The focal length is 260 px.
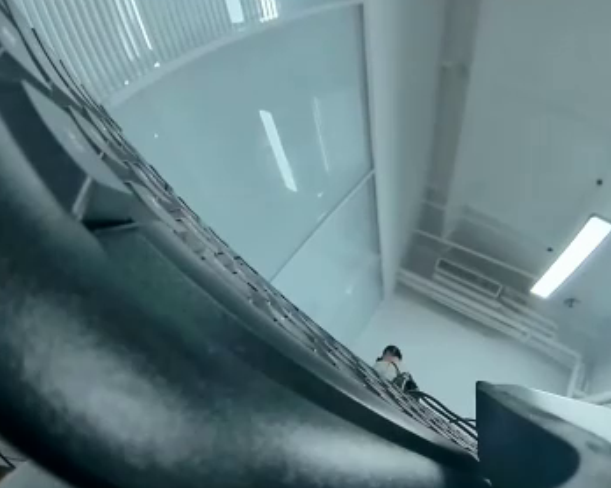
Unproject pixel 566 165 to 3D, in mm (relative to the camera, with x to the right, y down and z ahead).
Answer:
(2060, -703, 1454)

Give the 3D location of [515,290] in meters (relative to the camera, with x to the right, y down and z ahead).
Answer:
(2.482, 0.557, 2.496)

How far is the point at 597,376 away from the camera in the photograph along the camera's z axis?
1759 mm

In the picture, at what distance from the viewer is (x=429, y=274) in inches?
119.72

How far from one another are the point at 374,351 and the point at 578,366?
265.9 cm

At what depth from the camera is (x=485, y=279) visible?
2664mm

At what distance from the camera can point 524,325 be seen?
240.6cm

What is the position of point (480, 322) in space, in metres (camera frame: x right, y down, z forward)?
(2.076, 0.965, 2.659)

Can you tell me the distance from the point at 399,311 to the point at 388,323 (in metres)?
0.199

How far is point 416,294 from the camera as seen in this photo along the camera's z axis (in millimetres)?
2992

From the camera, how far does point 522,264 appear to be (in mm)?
2366

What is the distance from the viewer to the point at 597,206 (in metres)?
1.372

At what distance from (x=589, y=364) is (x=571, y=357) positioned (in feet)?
1.022

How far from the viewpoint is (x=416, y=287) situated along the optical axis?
9.888ft

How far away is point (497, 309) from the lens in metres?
2.600
